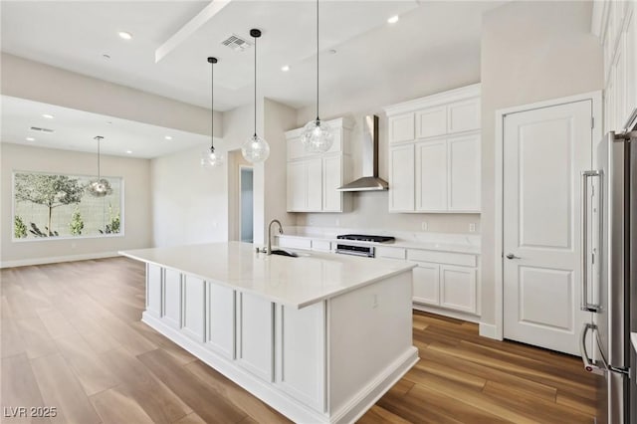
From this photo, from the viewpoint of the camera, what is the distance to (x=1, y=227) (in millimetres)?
6547

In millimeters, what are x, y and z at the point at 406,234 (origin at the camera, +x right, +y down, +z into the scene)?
(1304, 332, 4469)

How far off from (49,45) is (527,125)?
540 centimetres

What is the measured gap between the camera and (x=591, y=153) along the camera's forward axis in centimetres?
256

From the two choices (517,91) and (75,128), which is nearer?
(517,91)

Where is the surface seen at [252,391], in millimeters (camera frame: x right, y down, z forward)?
(-470, 1276, 2145)

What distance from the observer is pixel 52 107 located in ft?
14.1

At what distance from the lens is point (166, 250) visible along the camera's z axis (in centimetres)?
327

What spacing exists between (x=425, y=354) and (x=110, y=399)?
8.10ft

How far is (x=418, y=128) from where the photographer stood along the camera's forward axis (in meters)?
4.04

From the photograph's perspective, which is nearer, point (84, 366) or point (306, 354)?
point (306, 354)

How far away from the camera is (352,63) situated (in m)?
4.10

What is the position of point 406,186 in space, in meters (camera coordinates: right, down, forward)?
(1.22, -0.35, 4.18)

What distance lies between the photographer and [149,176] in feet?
29.2

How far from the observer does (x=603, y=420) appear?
4.80 feet

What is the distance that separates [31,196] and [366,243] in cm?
792

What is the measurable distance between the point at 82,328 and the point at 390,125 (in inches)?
177

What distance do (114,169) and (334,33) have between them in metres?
7.77

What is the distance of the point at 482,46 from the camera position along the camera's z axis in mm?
3115

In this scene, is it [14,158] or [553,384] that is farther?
[14,158]

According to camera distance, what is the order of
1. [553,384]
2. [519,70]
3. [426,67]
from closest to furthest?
[553,384], [519,70], [426,67]

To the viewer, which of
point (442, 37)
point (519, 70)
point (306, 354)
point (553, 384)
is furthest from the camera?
point (442, 37)

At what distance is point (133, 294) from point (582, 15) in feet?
20.4
